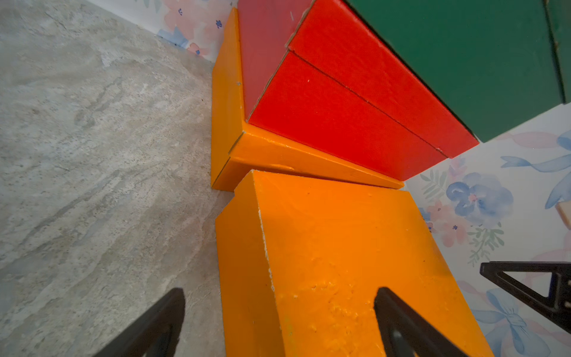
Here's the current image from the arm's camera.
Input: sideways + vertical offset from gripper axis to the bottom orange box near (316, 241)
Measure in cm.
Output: 3.2 cm to the right and 4.2 cm down
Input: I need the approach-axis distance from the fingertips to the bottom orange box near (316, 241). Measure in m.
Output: 0.081 m
